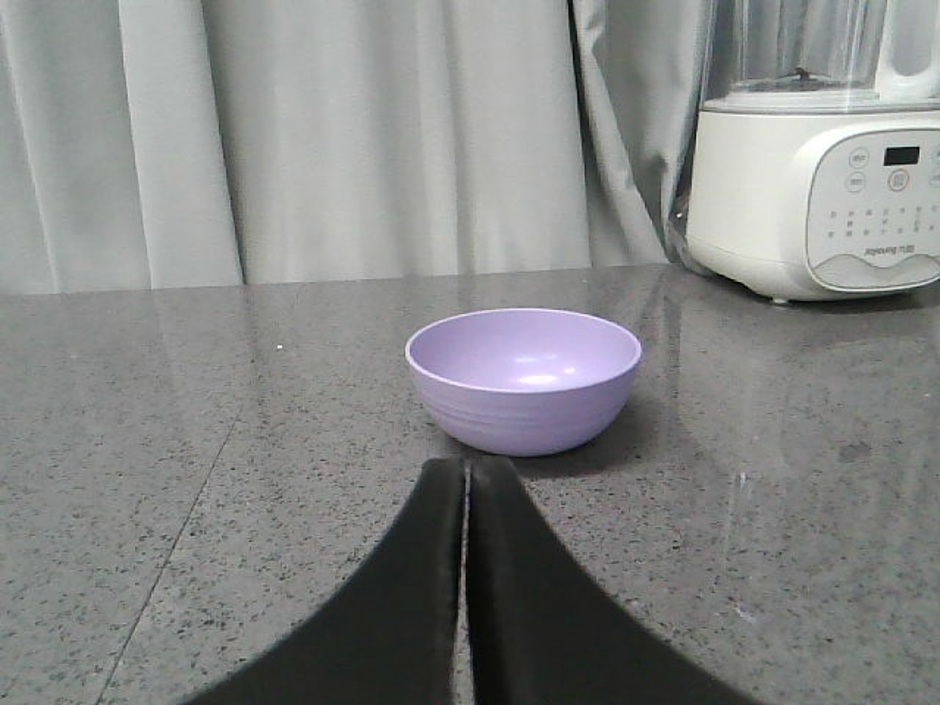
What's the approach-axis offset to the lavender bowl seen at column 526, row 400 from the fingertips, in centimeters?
21.2

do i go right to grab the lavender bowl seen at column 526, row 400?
yes

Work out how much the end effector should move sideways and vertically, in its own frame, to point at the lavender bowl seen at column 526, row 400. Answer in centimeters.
3.0 right, then 8.7 down

